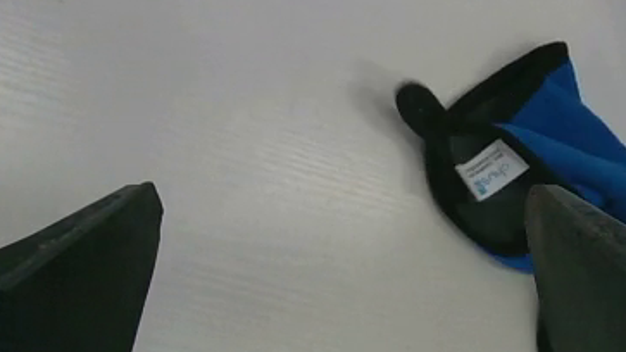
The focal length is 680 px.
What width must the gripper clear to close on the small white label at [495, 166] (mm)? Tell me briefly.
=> The width across the small white label at [495, 166] works out to 31 millimeters.
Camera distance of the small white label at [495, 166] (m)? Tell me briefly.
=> Measured from the camera, the small white label at [495, 166] is 0.346 meters away.
